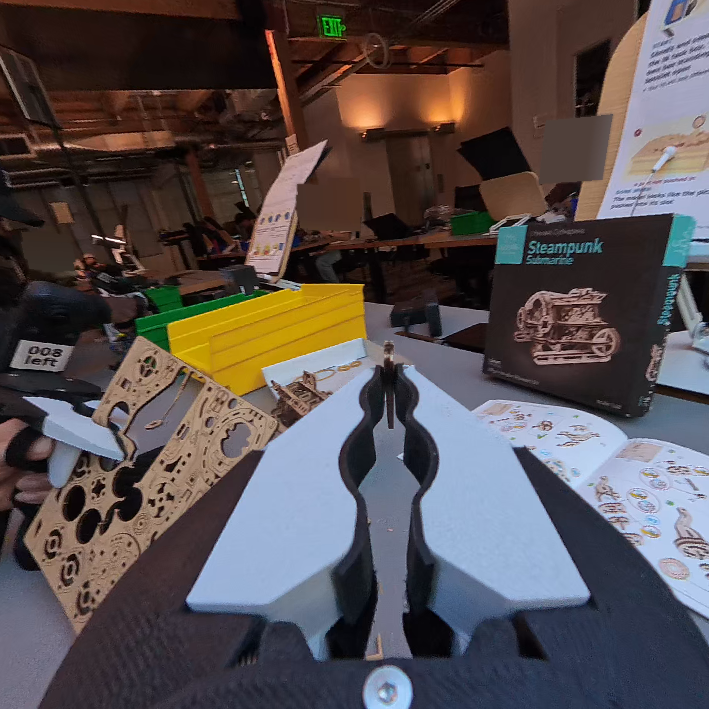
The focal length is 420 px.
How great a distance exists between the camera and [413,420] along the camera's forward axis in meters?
0.102

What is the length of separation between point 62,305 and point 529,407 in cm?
43.5

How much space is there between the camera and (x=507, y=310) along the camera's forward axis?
47.4 cm

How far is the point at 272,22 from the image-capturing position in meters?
5.205

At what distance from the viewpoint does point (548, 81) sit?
4663mm

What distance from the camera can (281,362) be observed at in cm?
68.0

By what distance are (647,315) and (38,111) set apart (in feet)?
9.842

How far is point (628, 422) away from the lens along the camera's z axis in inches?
14.15

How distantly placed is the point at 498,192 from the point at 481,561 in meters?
2.472

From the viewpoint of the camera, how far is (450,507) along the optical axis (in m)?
0.076

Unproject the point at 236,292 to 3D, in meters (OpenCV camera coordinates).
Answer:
(-0.351, -0.176, 1.367)

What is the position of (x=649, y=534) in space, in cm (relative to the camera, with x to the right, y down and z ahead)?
(18.9, 11.5, 23.4)

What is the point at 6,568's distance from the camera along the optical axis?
1.217ft

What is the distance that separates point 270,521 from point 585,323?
1.306 ft

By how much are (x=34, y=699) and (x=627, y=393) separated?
479 mm

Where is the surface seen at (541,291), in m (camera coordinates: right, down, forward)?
(0.201, -0.063, 0.432)

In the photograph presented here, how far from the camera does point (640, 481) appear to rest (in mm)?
276
